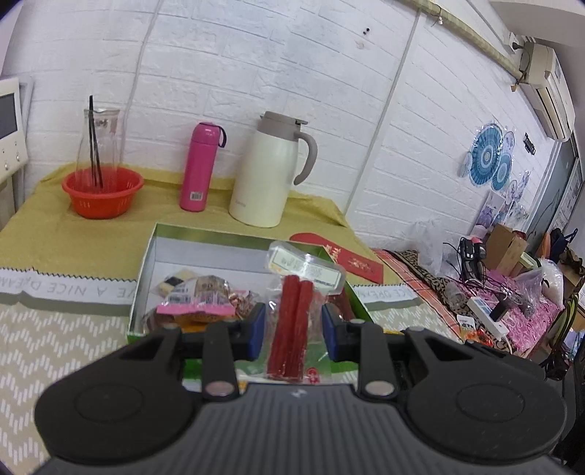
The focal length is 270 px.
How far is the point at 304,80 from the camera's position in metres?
0.594

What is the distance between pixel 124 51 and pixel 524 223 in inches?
96.32

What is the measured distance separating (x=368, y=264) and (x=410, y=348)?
54.1cm

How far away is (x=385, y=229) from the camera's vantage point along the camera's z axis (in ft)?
3.203

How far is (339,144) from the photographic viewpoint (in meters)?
0.727

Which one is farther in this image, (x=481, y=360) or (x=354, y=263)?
(x=354, y=263)

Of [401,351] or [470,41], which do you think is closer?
[401,351]

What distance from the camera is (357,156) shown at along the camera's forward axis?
2.525 feet

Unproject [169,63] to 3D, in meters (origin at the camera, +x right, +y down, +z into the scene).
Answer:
(-0.291, -0.394, 0.451)

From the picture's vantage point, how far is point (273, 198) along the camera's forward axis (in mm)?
603

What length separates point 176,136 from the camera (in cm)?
55.0

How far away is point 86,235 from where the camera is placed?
36.5cm

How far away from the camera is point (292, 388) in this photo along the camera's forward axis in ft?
0.197

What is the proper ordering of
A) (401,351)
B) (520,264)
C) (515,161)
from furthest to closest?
(520,264), (515,161), (401,351)

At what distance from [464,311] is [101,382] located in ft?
3.067

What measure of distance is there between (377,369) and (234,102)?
2.094 ft

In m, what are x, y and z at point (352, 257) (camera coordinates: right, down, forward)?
(0.118, 0.033, 0.628)

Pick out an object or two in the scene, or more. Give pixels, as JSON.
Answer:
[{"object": "glass carafe", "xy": [98, 146]}]
